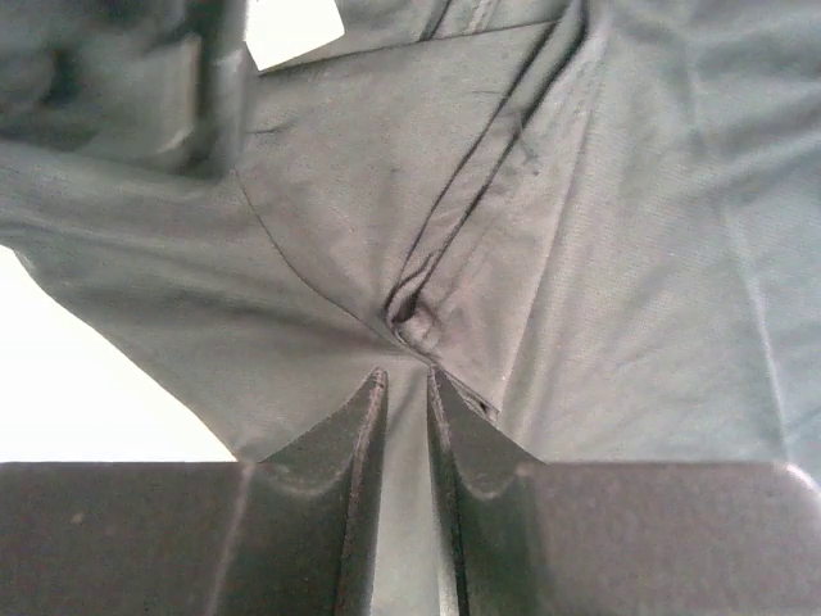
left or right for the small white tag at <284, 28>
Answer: Left.
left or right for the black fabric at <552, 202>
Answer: Right.
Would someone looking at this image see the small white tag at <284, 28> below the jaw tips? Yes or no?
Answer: No.
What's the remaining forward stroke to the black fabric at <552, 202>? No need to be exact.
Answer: 8 centimeters.
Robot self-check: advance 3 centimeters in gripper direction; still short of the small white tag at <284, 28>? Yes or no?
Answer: Yes.
